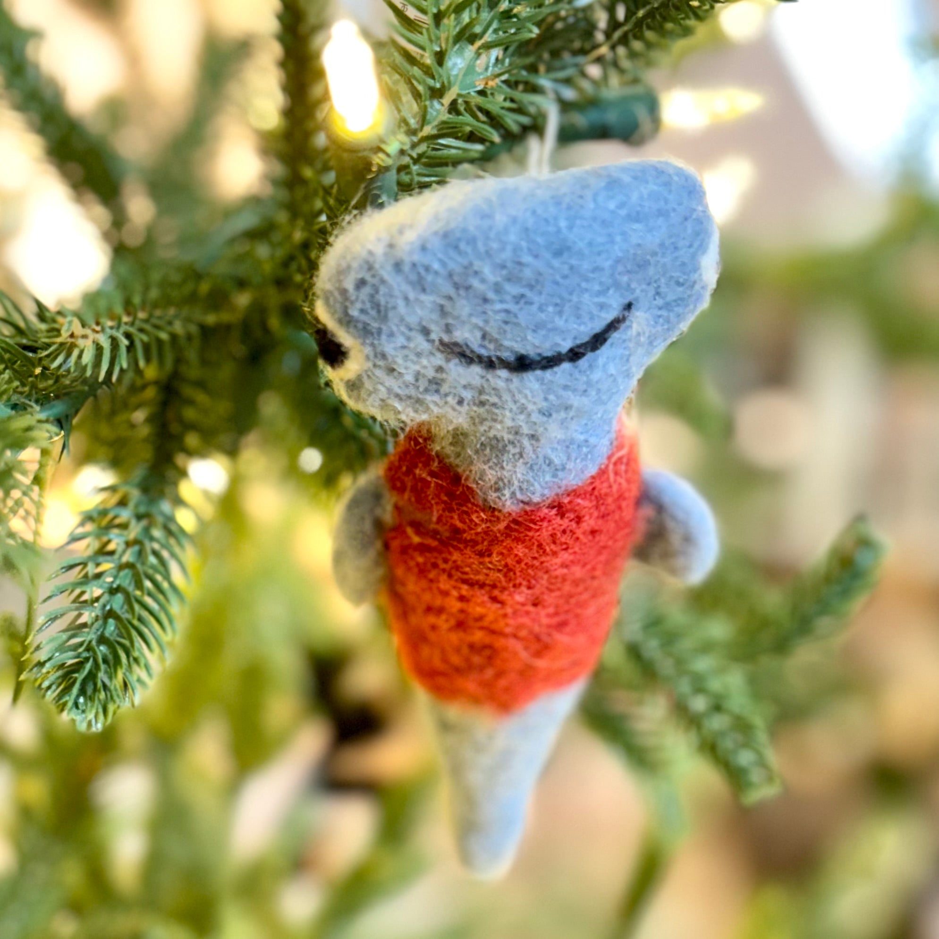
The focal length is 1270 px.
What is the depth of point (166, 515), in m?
0.237
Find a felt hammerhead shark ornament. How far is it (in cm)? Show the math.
Location: (512, 448)
Edge pixels: (473, 870), (535, 177)
Apparent size = √((535 − 473)² + (870 − 177)²) = 696 px
Real size ≈ 11.2 cm
Distance = focal length × real size ÷ apparent size = 1270 × 11.2 ÷ 696 = 20.4 cm
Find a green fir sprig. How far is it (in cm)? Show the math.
Location: (111, 604)
Edge pixels: (75, 723), (150, 479)
Apparent size = √((150 − 75)² + (723 − 479)²) = 255 px
Real size ≈ 4.5 cm
Distance = focal length × real size ÷ apparent size = 1270 × 4.5 ÷ 255 = 22.4 cm
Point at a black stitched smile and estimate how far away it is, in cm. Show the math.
Location: (536, 359)
Edge pixels: (446, 355), (628, 317)
Apparent size = √((628 − 446)² + (355 − 317)²) = 186 px
Real size ≈ 2.8 cm
Distance = focal length × real size ÷ apparent size = 1270 × 2.8 ÷ 186 = 19.1 cm
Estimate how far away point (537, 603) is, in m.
0.226
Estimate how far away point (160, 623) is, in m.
0.222
